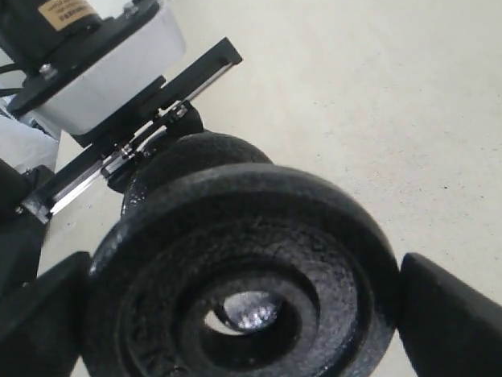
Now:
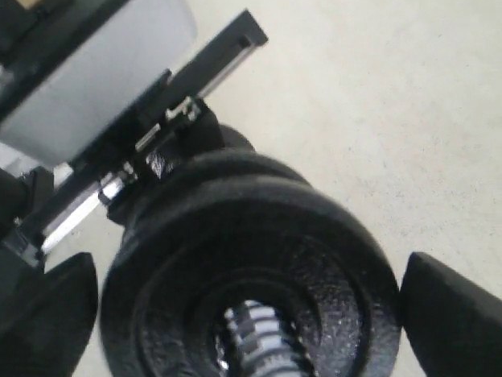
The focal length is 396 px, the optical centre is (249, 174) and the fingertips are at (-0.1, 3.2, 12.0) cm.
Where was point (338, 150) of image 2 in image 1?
[308, 155]
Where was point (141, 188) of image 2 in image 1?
[136, 163]
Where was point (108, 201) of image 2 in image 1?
[108, 175]
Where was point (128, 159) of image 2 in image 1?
[128, 142]
